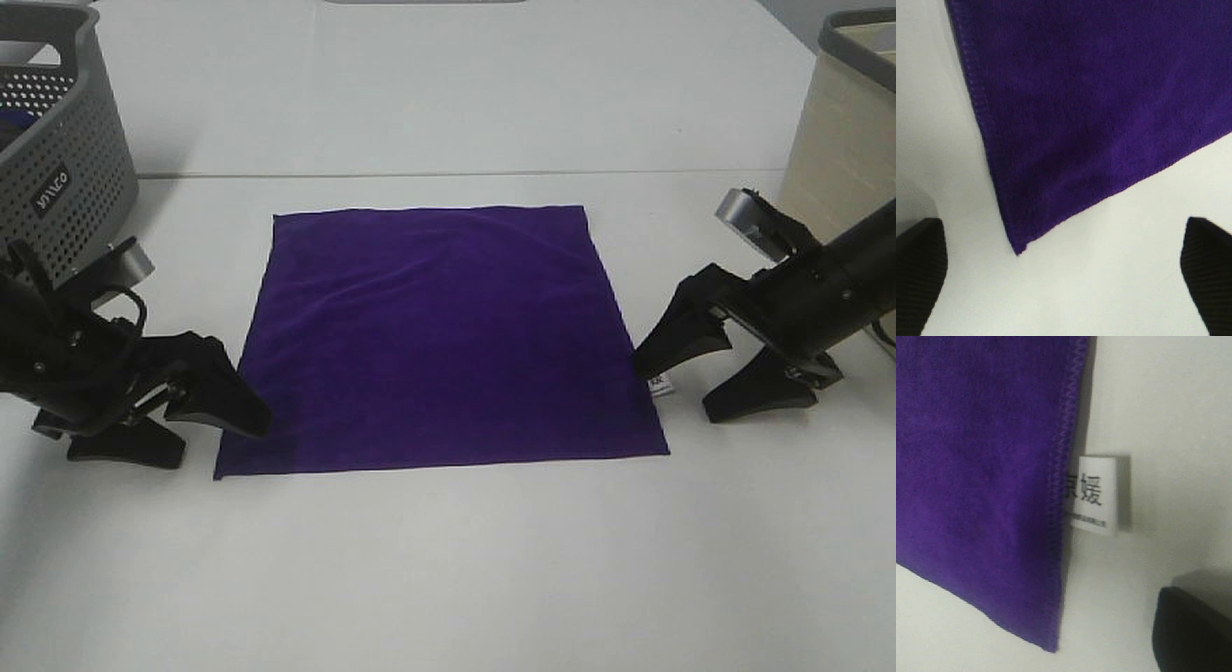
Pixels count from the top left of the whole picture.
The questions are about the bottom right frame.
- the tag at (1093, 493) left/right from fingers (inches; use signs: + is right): 1.0
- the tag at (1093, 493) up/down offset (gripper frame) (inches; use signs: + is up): 1.3
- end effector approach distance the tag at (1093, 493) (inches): 0.7
